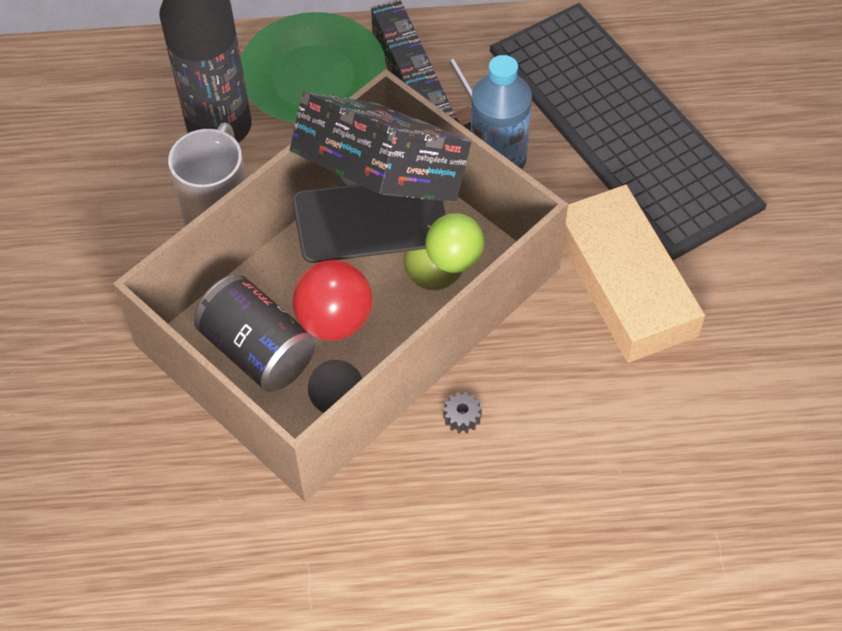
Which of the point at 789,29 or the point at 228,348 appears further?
the point at 789,29

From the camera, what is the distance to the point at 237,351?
142.5 centimetres

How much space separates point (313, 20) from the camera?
1.711 metres

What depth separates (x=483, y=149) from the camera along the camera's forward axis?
1479 millimetres

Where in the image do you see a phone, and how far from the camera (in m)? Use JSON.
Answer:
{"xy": [361, 222], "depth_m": 1.449}

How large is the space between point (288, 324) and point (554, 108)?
0.437 meters

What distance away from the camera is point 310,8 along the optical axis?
6.769ft

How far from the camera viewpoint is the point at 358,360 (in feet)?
4.862

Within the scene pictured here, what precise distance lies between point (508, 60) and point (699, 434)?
0.435 metres

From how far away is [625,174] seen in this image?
1.586m

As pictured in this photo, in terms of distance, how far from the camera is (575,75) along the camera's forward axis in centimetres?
166.2

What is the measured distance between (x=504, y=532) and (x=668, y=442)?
7.63 inches

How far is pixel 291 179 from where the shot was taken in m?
1.515

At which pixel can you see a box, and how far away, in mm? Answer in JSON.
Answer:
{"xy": [379, 147], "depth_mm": 1349}

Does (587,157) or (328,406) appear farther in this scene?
(587,157)

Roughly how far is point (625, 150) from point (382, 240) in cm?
33.1

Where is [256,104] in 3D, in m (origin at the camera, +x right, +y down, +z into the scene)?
(-0.190, -0.243, 1.639)

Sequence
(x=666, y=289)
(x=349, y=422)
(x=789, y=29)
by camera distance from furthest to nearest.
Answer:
(x=789, y=29)
(x=666, y=289)
(x=349, y=422)

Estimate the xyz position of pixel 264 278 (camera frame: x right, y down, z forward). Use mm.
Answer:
(-168, -40, 1536)
